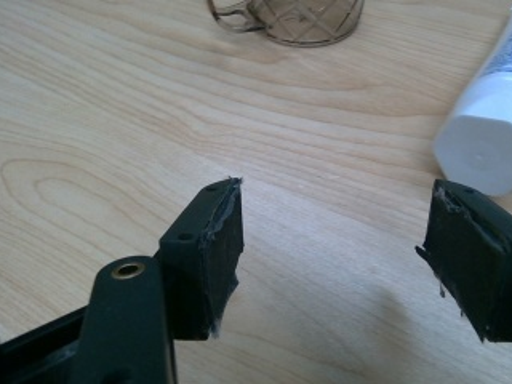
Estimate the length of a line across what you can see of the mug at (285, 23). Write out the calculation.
True size ≈ 8.5 cm
Endpoints: (218, 23), (357, 23)
Size in the image = 357 - 218 = 139 px
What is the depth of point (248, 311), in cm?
11.9
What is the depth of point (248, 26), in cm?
20.8
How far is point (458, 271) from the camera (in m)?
0.08
